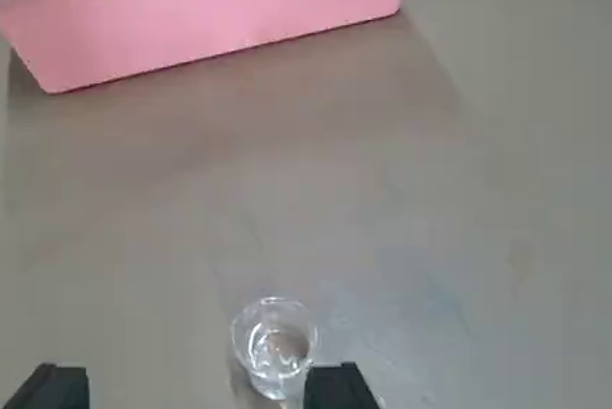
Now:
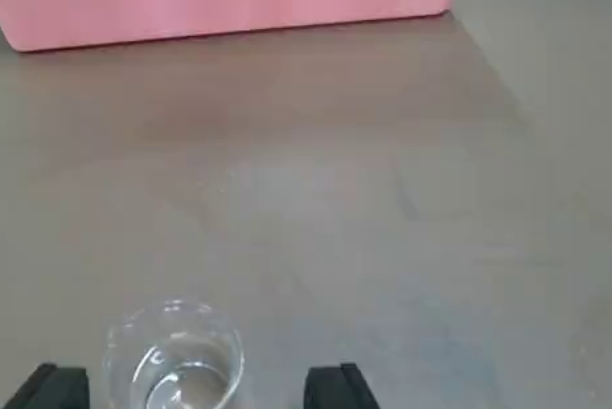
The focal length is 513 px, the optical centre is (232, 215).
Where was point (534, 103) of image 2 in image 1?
[473, 92]
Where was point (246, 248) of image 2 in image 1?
[283, 242]
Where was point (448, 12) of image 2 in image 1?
[401, 11]
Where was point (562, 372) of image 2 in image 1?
[502, 296]
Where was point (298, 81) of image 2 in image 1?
[291, 94]
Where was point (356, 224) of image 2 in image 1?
[357, 212]
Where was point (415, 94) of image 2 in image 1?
[384, 95]
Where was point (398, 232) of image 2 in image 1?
[387, 214]
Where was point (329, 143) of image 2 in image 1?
[326, 148]
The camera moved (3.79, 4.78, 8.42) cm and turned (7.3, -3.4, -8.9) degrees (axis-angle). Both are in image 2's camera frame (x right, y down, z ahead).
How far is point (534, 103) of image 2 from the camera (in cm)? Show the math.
In image 1: (473, 92)
Lens distortion: small
Corrected for the turn = (473, 92) rotated by (-7.3, 3.4, 8.9) degrees = (518, 198)
Shift in y = 198 - 103 = 95 px
Pixels from centre = 198 - 215 = -17 px
Depth = (focal length · move down - pixels from centre · move ahead) / shift = (513 · 4.78 - (-17) · 8.42) / 95 = (2452.14 - (-143.14)) / 95 = 2595.28 / 95 = 27.3 cm
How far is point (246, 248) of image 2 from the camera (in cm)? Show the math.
In image 1: (283, 242)
Lens distortion: small
Corrected for the turn = (283, 242) rotated by (-7.3, 3.4, 8.9) degrees = (305, 319)
Shift in y = 319 - 248 = 71 px
Pixels from centre = 319 - 215 = 104 px
Depth = (focal length · move down - pixels from centre · move ahead) / shift = (513 · 4.78 - 104 · 8.42) / 71 = (2452.14 - 875.68) / 71 = 1576.46 / 71 = 22.2 cm
